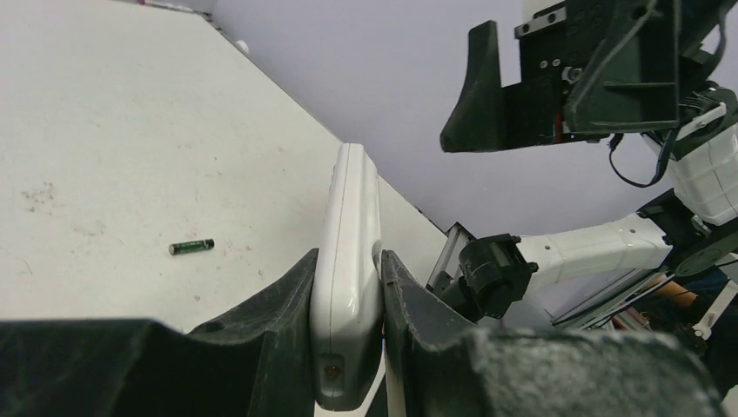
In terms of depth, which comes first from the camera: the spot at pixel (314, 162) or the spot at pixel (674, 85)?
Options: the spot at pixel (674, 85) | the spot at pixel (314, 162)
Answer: the spot at pixel (674, 85)
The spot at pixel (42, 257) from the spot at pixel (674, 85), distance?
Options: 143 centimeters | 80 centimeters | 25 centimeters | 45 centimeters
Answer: 45 centimeters
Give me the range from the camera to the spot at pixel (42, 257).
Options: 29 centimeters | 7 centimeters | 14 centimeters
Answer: 29 centimeters
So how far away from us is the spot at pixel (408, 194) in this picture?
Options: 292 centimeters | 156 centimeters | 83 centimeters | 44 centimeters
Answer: 83 centimeters
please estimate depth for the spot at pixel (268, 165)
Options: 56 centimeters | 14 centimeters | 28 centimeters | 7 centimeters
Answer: 56 centimeters
